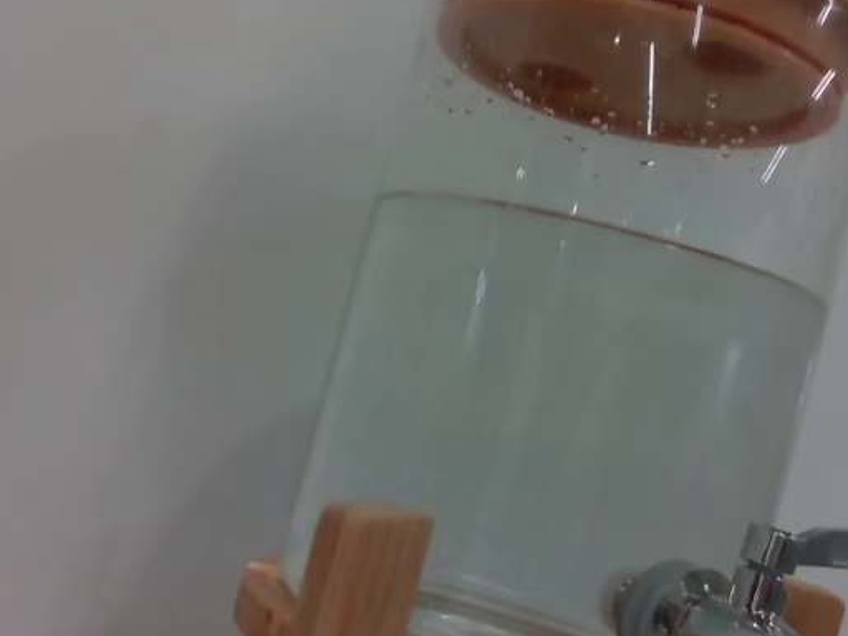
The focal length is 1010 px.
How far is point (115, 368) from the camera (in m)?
0.415
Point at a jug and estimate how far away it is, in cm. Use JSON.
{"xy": [578, 345], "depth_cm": 26.9}
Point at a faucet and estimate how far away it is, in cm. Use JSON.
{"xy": [698, 630], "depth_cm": 25.2}
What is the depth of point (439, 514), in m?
0.279
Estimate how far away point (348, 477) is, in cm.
29.5
